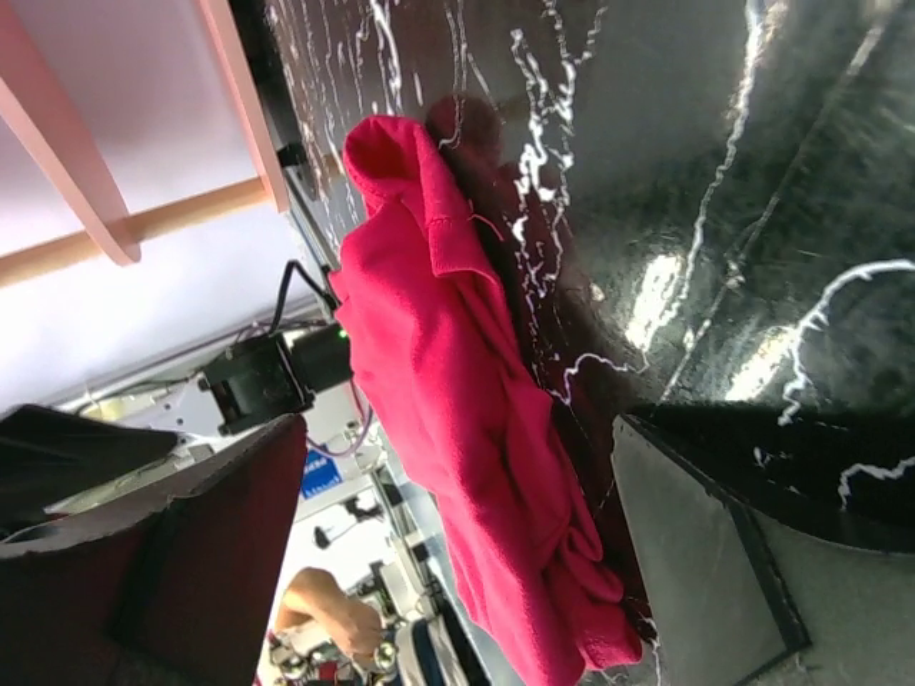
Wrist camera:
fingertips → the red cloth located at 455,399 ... 3.0 centimetres
